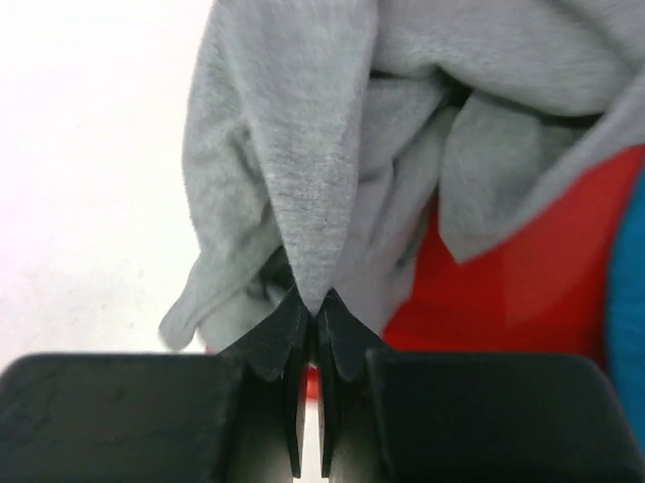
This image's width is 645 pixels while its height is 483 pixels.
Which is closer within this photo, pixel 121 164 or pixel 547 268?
pixel 547 268

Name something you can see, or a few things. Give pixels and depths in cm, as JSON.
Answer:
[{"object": "red bin", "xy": [524, 292], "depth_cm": 24.7}]

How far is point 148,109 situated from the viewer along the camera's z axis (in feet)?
0.92

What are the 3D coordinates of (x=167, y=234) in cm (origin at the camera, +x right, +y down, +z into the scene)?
(-10.9, -0.4, 28.2)

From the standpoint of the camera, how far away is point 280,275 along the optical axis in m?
0.19

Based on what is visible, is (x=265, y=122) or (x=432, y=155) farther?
(x=432, y=155)

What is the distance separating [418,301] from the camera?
0.25m

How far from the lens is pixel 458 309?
252mm

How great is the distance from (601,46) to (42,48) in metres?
0.36

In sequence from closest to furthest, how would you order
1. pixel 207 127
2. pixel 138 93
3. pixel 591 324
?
pixel 207 127
pixel 591 324
pixel 138 93

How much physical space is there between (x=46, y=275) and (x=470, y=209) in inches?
11.78

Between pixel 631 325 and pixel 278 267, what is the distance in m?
0.20

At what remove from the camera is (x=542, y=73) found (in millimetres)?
190

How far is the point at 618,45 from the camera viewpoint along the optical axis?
18.5 cm

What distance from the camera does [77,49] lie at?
0.29 metres

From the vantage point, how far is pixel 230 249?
182 mm

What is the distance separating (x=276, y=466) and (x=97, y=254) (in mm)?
270

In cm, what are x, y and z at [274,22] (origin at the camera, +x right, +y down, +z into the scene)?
(-1.9, -9.0, 16.2)
